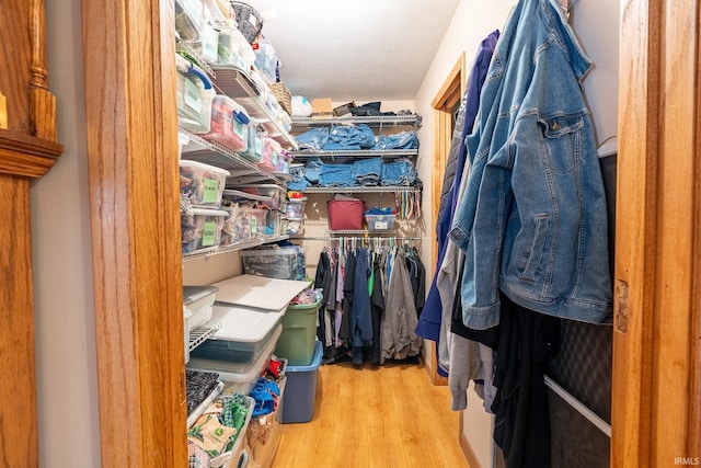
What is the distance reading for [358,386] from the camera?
233 cm

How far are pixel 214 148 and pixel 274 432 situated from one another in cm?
144

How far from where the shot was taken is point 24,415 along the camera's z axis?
1.46 ft

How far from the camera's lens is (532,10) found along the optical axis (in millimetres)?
788

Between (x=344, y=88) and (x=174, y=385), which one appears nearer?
(x=174, y=385)

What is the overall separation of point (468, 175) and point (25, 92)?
1.00 m

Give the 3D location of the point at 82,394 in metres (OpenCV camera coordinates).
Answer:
(-0.44, 0.26, 0.49)

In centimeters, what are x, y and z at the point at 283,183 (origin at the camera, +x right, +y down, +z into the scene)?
(-49, -37, 215)

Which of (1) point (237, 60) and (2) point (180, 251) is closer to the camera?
(2) point (180, 251)

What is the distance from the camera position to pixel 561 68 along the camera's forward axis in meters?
0.75

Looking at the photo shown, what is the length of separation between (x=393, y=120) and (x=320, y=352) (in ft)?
6.84

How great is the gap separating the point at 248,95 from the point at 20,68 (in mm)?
852

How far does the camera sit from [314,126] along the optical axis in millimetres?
2836

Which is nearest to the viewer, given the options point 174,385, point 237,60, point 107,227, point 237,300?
point 107,227

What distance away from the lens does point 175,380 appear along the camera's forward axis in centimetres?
56

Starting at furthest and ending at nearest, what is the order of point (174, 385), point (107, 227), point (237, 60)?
1. point (237, 60)
2. point (174, 385)
3. point (107, 227)

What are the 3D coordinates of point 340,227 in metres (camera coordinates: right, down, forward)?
(-0.10, -0.06, 2.76)

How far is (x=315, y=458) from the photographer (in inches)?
63.3

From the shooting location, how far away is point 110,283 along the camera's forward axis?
0.47 m

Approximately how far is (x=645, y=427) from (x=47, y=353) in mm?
936

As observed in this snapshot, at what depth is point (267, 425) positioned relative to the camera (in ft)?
4.38

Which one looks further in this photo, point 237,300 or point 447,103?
point 447,103

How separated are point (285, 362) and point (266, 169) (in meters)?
1.15
